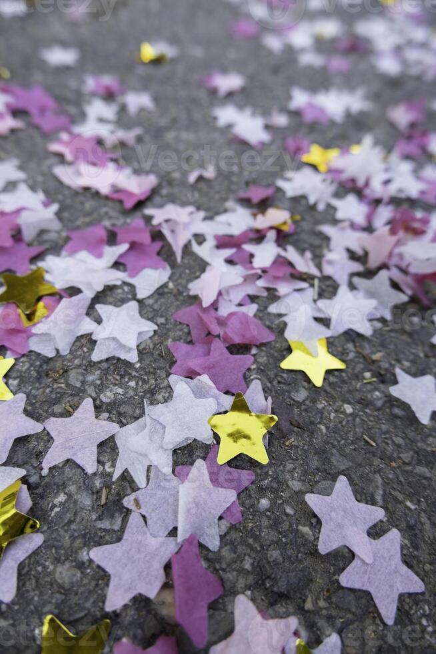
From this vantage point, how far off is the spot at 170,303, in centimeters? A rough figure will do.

about 34 cm

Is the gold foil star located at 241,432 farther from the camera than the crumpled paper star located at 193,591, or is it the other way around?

the gold foil star

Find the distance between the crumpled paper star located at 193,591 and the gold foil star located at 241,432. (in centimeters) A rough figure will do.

about 7 cm

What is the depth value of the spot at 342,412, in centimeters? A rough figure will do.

about 30 cm

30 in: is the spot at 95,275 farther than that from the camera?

no

